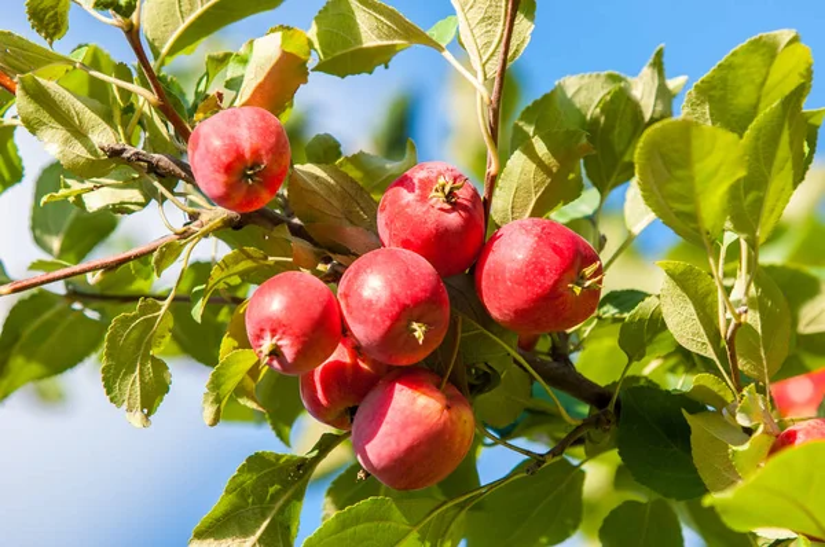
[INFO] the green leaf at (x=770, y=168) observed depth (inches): 19
